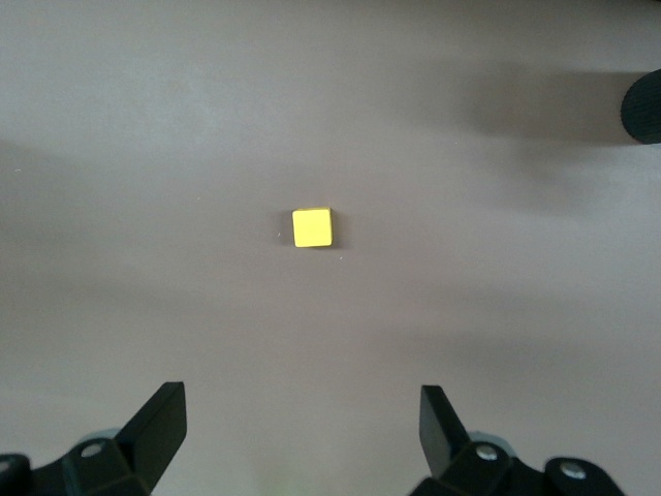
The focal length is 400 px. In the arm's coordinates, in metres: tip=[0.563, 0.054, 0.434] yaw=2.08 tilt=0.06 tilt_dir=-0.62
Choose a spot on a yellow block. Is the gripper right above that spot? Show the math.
Yellow block: at (313, 227)
Spot straight below the gripper: (338, 248)
Error right in the picture ≈ -0.032 m
Error up in the picture ≈ 0.035 m
Picture right, in the arm's axes = (cos(yaw), sin(yaw)) = (cos(2.08), sin(2.08)) = (-0.487, 0.873)
Picture up, in the arm's axes = (-sin(yaw), cos(yaw)) = (-0.873, -0.487)
Move = error right * picture right + error up * picture up = -0.032 * (-0.487, 0.873) + 0.035 * (-0.873, -0.487) = (-0.015, -0.045) m
Goal = tip + move = (0.563, 0.054) + (-0.015, -0.045) = (0.548, 0.009) m
Distance to move = sqrt((-0.015)^2 + (-0.045)^2) = 0.047 m
Lined up (within 0.02 m)? 0.047 >= 0.02, so no
